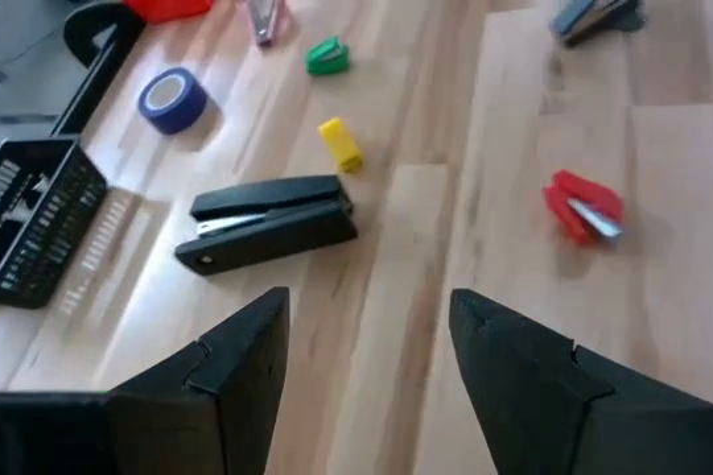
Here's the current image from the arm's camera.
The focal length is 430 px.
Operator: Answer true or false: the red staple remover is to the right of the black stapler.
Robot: true
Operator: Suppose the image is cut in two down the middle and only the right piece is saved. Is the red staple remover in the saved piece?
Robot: yes
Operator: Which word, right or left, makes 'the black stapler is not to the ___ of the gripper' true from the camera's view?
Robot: right
